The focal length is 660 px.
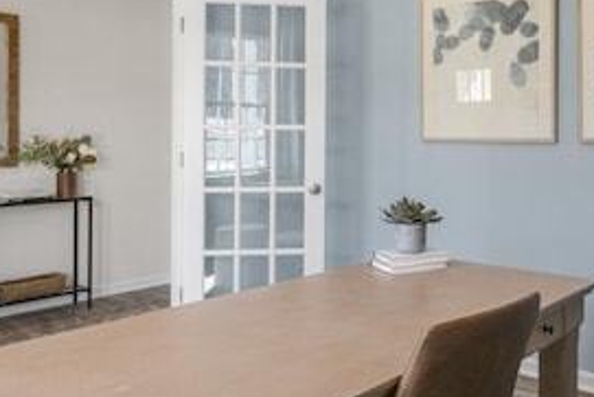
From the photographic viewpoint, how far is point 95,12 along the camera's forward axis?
510 centimetres

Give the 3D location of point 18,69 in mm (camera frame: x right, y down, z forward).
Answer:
(-1823, -892, 4778)

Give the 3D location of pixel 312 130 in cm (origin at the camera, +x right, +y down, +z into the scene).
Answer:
(10, -39, 372)

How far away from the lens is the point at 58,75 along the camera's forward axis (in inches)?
196

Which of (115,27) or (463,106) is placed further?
(115,27)

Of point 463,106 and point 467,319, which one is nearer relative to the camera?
point 467,319

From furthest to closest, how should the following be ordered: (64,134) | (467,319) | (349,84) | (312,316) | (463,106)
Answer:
(64,134) > (349,84) > (463,106) > (312,316) > (467,319)

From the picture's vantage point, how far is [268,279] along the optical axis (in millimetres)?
3847

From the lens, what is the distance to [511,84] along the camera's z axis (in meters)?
3.11

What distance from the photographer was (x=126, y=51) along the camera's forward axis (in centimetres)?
529

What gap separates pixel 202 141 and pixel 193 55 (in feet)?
1.51

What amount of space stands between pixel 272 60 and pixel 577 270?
1964mm

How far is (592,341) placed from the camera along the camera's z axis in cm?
293

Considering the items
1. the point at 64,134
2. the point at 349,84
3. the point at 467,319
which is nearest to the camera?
the point at 467,319

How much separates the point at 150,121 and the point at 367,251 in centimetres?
236

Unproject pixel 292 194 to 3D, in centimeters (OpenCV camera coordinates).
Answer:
(0, -3, 377)

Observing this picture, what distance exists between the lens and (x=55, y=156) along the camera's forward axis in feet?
16.0

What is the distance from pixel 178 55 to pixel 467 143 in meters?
1.63

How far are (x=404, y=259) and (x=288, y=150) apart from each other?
1.75 meters

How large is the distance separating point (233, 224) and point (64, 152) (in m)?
1.75

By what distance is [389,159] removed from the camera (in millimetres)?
3794

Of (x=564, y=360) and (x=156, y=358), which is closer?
(x=156, y=358)

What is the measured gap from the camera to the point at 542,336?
1.71 m
